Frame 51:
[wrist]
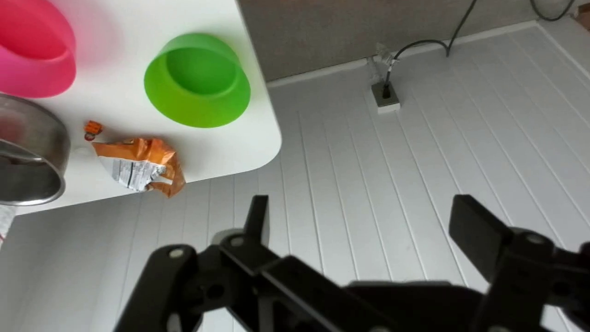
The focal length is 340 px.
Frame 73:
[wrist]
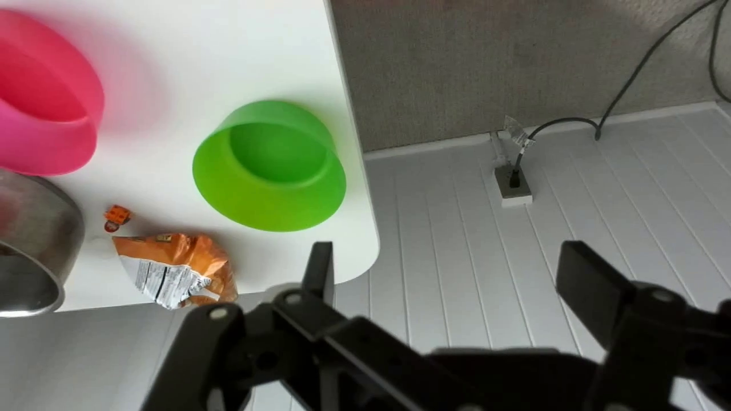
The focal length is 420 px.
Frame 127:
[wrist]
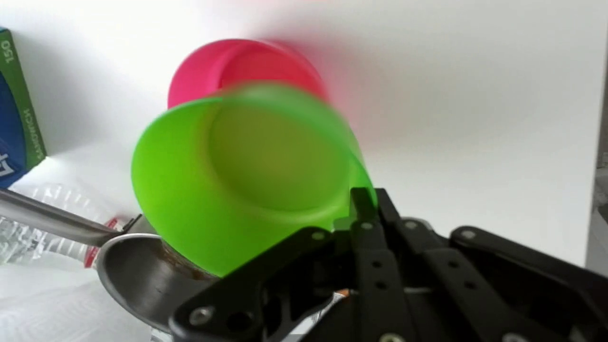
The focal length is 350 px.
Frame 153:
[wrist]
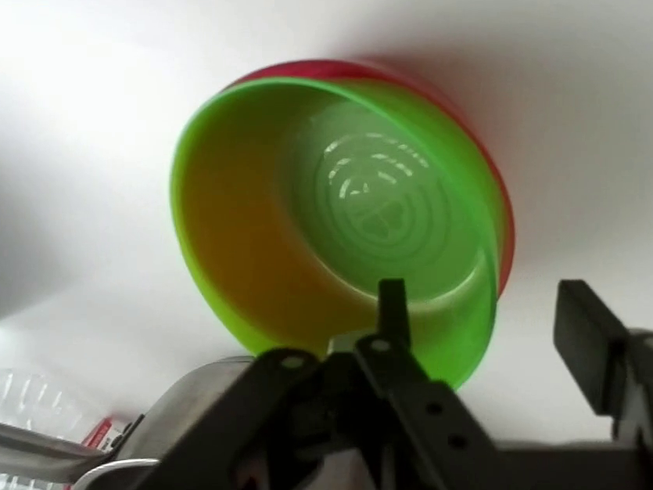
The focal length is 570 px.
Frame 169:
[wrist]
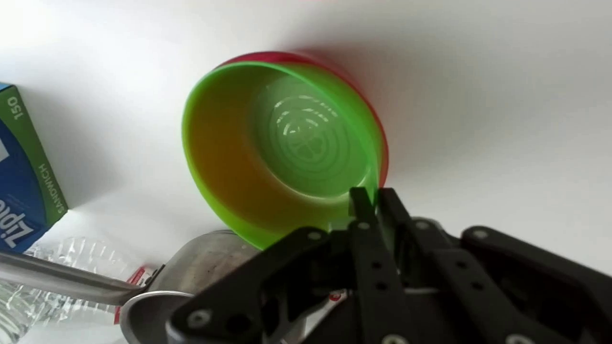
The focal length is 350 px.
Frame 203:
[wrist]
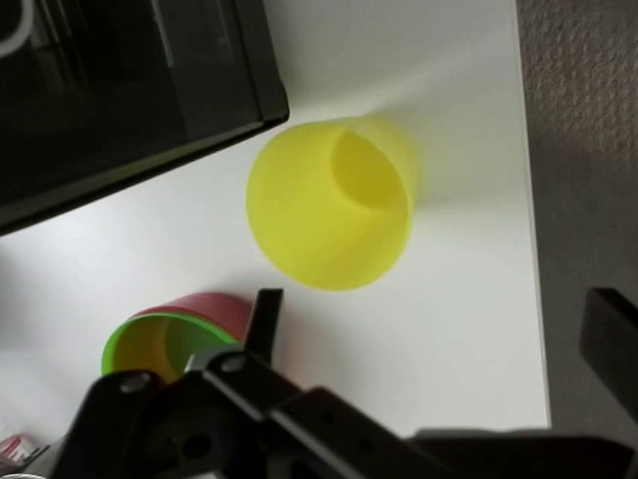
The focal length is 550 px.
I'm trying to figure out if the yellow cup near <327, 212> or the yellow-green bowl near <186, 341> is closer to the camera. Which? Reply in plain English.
In this photo, of the yellow cup near <327, 212> and the yellow-green bowl near <186, 341>, the one closer to the camera is the yellow cup.
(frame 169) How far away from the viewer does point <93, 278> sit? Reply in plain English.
The distance between the lens and point <93, 278> is 0.266 m.
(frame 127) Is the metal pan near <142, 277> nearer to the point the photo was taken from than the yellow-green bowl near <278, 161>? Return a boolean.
false
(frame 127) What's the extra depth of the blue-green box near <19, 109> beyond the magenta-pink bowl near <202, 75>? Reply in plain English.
The blue-green box near <19, 109> sits deeper in the scene than the magenta-pink bowl near <202, 75>, by 0.056 m.
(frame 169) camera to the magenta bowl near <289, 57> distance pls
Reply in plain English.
The magenta bowl near <289, 57> lies at roughly 0.176 m from the camera.
